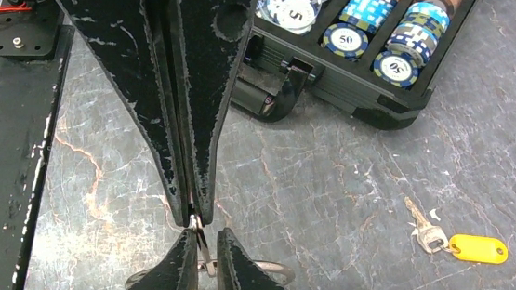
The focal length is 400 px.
remaining stroke from the fingertips to the yellow tag (centimeters) ... 9.1
lateral correction for the yellow tag ... right
the loose-looking silver key at <431, 237> sideways correction (centimeters; count right as positive) ... +19.0
